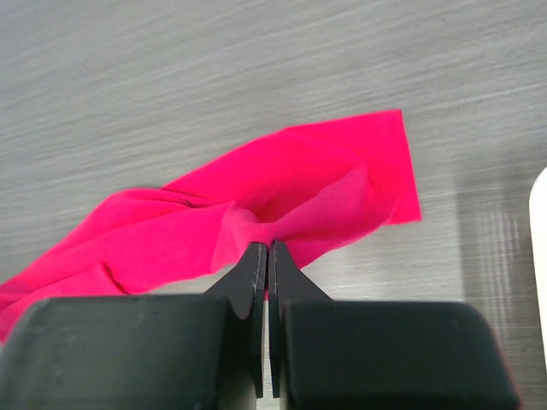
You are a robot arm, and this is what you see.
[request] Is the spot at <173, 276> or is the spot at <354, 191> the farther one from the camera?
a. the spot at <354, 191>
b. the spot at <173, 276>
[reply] b
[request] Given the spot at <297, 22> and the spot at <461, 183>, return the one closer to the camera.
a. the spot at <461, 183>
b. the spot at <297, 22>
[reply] a
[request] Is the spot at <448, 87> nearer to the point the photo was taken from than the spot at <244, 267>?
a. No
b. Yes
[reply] a
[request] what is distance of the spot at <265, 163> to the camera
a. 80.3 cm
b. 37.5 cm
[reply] b
